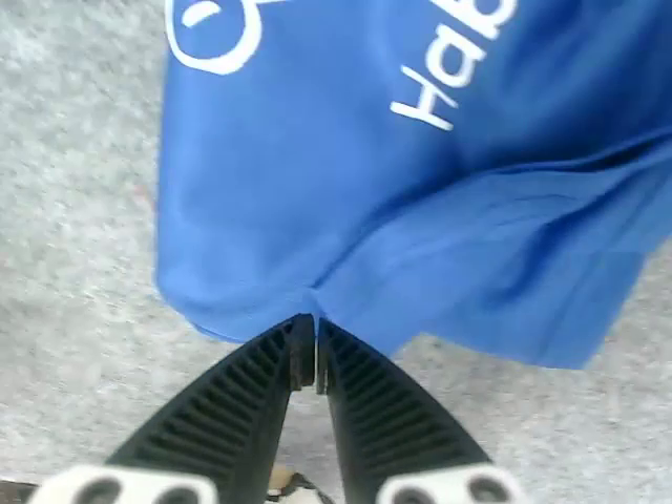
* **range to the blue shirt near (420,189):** 17.7 centimeters
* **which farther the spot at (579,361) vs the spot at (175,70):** the spot at (579,361)
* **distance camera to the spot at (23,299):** 21.6 centimeters
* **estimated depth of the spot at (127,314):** 21.7 centimeters
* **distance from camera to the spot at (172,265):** 19.2 centimeters
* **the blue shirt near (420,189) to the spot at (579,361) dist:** 10.9 centimeters
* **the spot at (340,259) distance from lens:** 19.1 centimeters
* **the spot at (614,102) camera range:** 15.9 centimeters
